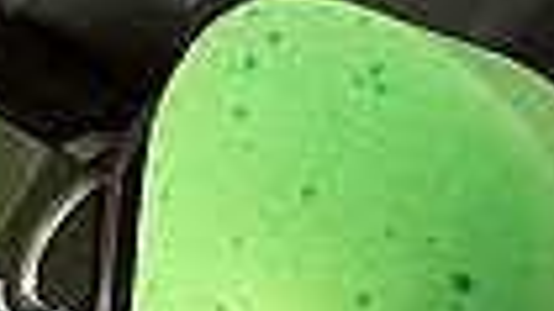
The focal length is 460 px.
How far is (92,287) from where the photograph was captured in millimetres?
255

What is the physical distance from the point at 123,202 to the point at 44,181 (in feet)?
0.132

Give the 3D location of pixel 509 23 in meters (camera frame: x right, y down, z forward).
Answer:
(0.084, -0.048, 0.174)

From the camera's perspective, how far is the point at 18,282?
0.227 meters

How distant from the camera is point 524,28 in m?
0.172

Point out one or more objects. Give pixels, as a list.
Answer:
- bright green sponge (366, 229)

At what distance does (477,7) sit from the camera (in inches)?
6.96

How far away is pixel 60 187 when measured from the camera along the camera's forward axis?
0.227m

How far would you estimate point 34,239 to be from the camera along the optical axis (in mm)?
225

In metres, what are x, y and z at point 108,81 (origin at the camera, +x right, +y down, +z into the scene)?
(-0.110, -0.048, 0.302)

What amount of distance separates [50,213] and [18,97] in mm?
84

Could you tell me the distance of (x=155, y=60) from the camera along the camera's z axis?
0.290 m

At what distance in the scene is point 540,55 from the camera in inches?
6.77
